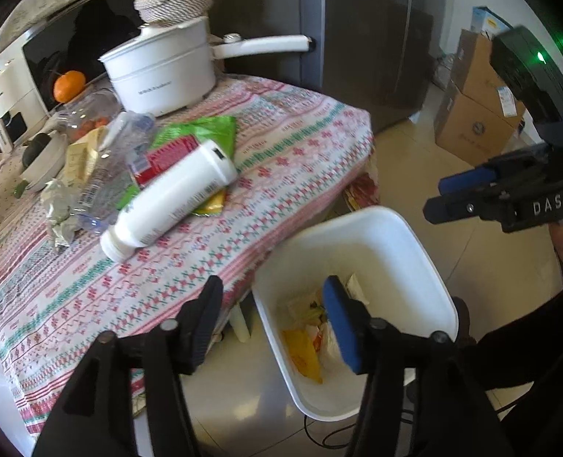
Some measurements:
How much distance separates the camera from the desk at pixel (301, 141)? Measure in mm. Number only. 294
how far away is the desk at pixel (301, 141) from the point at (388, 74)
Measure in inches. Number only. 21.9
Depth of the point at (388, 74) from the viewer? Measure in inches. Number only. 21.3
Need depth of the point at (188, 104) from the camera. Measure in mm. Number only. 363
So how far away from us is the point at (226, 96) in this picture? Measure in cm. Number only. 38.6
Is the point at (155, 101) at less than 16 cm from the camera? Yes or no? no
